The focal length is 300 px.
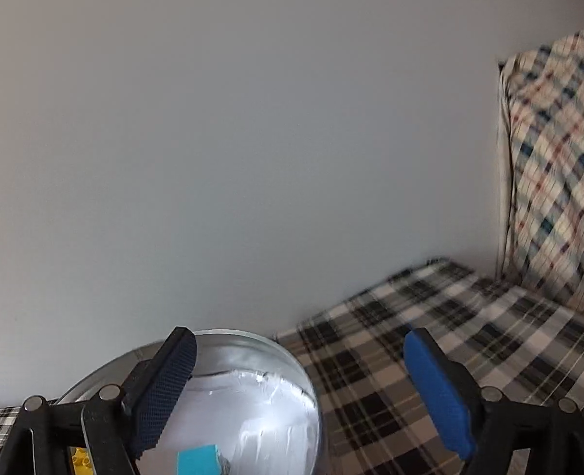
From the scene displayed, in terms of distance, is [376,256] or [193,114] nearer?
[193,114]

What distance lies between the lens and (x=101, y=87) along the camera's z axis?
0.274m

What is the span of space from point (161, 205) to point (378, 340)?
28.3 centimetres

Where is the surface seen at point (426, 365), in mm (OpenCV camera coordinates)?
(43, 41, 83)

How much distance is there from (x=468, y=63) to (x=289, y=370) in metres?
0.526

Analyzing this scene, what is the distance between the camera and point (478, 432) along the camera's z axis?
0.051m

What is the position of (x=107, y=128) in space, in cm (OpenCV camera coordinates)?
(-21.7, -13.0, 28.8)

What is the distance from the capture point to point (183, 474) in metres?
0.143

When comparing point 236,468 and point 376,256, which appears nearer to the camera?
point 236,468

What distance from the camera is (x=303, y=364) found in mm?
294

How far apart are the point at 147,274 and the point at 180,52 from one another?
270 millimetres

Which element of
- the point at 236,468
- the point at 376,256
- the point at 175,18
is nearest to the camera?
the point at 236,468

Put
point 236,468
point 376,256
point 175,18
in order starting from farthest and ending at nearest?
point 376,256
point 175,18
point 236,468

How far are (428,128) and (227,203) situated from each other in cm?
30.0

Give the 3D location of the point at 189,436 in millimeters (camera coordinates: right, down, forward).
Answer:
(-94, 178, 215)

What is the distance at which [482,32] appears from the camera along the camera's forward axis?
0.371 meters

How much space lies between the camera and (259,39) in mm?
306

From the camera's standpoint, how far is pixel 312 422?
0.185 metres

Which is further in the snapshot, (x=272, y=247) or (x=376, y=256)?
(x=376, y=256)

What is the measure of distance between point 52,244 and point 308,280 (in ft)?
1.126

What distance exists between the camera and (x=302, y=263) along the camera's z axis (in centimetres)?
37.4

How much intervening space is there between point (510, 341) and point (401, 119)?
307 mm

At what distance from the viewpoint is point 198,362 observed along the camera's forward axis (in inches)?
11.54
